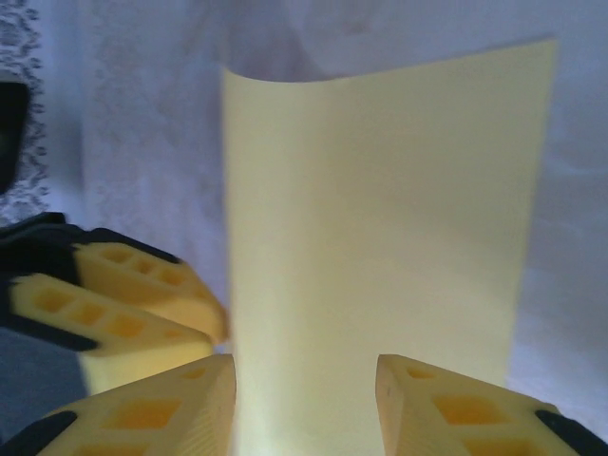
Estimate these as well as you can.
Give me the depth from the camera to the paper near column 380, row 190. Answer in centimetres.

14.0cm

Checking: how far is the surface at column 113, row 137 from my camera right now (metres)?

0.397m

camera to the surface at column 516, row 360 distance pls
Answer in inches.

4.3in

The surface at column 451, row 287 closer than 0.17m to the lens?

yes

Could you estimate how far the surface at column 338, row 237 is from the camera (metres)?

0.159m

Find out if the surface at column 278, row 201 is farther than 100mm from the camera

yes

